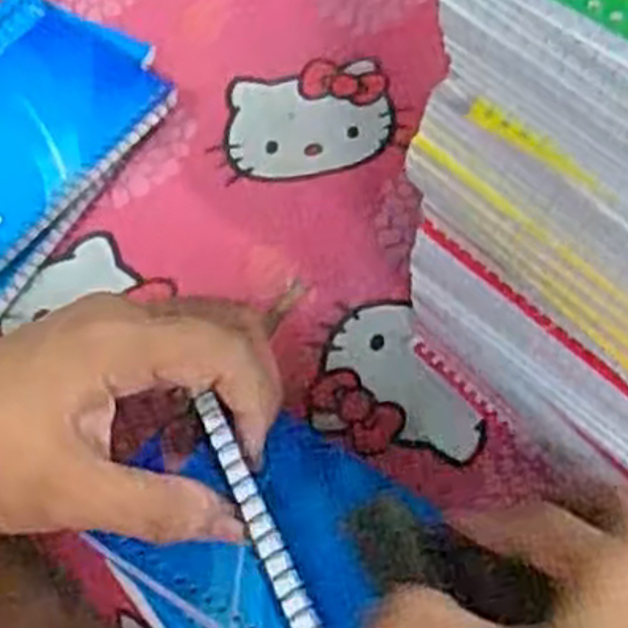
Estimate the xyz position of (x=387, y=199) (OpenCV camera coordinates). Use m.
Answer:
(0.035, -0.054, 0.514)

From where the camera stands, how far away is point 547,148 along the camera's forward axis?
319 millimetres

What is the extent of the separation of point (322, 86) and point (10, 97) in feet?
0.482

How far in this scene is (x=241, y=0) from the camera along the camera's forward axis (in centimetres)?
58.0

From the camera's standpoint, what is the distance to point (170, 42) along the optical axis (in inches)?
22.40

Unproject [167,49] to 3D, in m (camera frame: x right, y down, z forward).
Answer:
(-0.073, -0.134, 0.567)

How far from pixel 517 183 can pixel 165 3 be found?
0.305 meters

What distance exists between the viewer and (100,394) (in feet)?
1.137

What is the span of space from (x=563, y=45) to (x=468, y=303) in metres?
0.143

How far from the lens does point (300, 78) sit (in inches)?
21.85

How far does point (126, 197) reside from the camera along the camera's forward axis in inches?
20.56

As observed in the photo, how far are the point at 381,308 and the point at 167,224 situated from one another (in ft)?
0.353

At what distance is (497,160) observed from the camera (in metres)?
0.341

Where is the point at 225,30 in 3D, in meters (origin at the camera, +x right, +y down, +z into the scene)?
(-0.044, -0.146, 0.571)

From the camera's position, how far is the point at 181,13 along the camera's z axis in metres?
0.578

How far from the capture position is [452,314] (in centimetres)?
41.6
